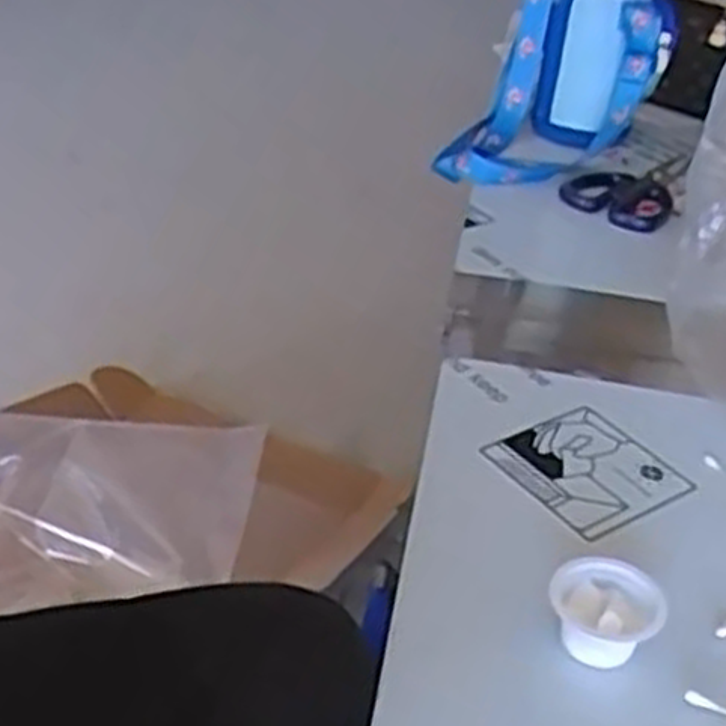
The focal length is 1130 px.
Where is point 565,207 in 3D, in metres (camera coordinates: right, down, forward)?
(0.173, -0.133, 0.955)

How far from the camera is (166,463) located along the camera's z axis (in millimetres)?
1123

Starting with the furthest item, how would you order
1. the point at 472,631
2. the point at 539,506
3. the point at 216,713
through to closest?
the point at 539,506, the point at 472,631, the point at 216,713

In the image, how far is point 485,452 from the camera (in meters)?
0.656

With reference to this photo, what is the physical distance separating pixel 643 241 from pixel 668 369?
199 mm

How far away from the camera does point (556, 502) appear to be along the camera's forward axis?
62.4cm

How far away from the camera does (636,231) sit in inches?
36.17

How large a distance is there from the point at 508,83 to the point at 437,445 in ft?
1.657

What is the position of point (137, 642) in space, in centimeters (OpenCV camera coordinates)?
(-9.6, 12.0, 48.8)

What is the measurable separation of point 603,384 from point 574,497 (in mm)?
116

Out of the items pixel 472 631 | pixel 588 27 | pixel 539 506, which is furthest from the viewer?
pixel 588 27

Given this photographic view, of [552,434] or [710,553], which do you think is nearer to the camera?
[710,553]

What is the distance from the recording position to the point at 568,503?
623 millimetres

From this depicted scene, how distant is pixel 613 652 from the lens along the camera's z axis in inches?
20.14

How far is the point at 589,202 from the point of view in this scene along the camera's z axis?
0.953 metres

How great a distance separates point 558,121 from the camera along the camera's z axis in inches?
41.20

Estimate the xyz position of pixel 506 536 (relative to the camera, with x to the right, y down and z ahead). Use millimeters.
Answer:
(77, 93, 599)

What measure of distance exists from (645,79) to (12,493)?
0.720 m

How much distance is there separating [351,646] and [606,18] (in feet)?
2.242

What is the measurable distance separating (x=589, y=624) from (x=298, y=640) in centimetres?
13.3

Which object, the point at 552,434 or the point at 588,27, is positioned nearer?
the point at 552,434

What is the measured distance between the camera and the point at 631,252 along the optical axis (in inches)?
34.84

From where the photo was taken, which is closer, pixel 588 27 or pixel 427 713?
pixel 427 713
